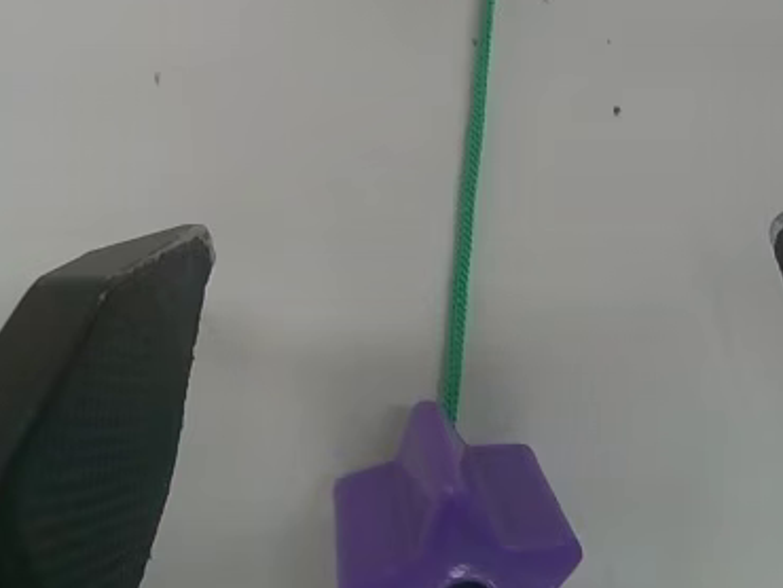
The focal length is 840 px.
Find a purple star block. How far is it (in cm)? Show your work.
Position in the image: (449, 517)
Edge pixels: (337, 541), (576, 541)
Apparent span = 576 − 337 = 239 px
Physical span ≈ 3.4 cm
Distance from the camera = focal length × physical span ÷ apparent span = 840 × 3.4 ÷ 239 = 11.9 cm
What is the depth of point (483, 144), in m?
0.15
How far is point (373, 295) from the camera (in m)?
0.15
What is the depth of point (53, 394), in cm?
6.4
